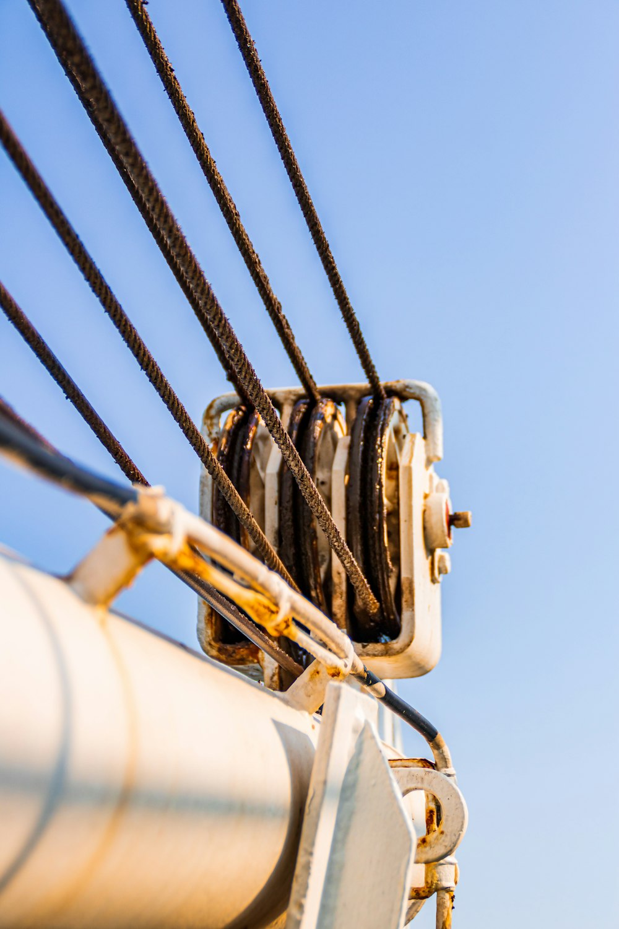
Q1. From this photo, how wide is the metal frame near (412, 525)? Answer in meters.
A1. about 0.37 m

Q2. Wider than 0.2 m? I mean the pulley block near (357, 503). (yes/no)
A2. yes

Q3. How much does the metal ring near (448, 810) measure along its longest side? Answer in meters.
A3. about 0.10 m

